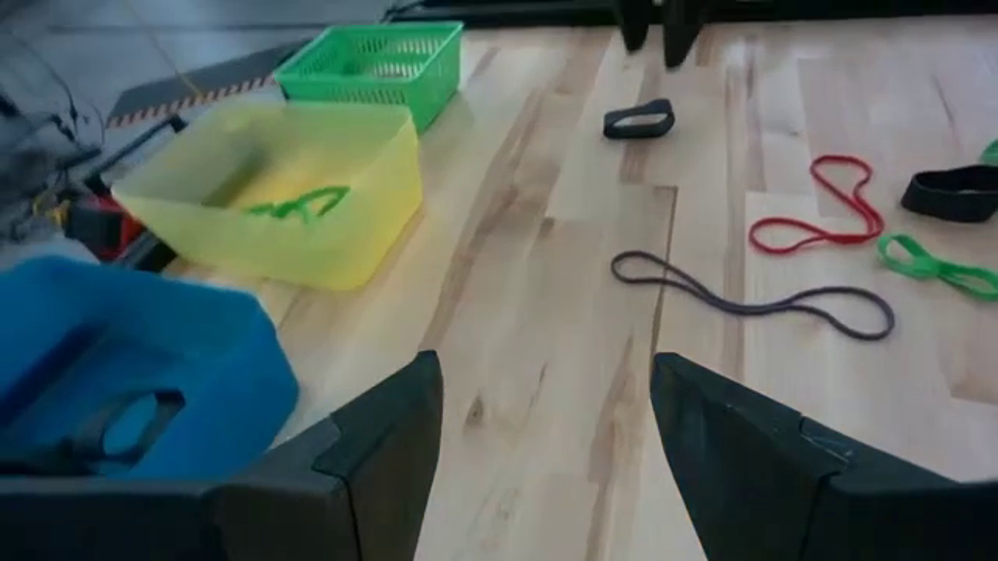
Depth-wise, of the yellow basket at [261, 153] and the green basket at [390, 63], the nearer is the yellow basket.
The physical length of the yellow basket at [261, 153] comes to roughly 20.6 cm.
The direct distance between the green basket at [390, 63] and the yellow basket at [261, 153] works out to 17.2 cm.
